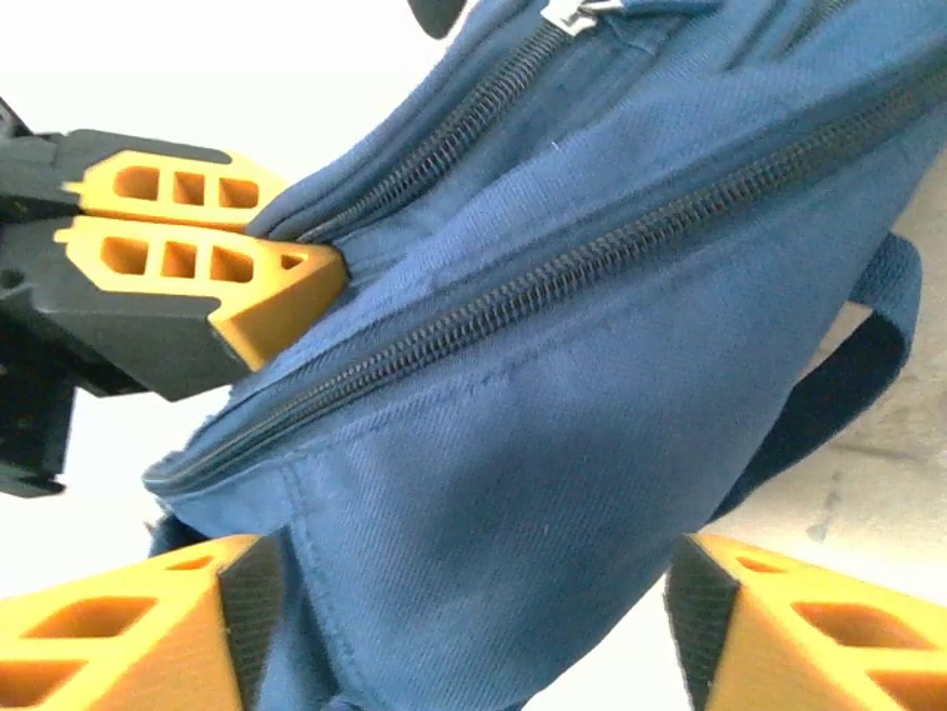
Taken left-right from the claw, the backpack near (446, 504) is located 0.7 centimetres to the left.
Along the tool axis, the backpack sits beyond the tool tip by 2.5 centimetres.
